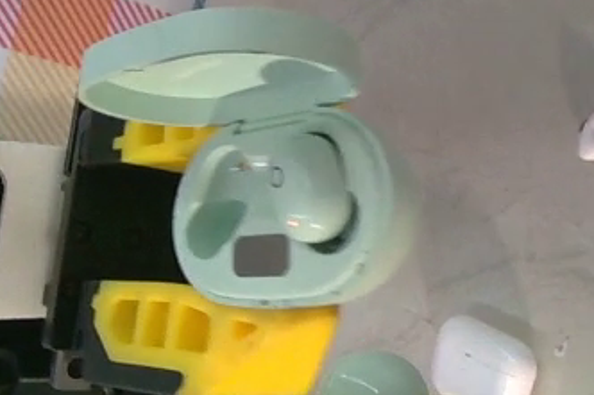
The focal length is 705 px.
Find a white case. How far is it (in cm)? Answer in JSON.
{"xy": [485, 367], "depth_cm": 34.2}
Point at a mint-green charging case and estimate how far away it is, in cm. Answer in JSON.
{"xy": [285, 206], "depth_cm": 13.2}
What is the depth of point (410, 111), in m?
0.455
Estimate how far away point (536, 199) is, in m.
0.364
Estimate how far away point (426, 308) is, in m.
0.409
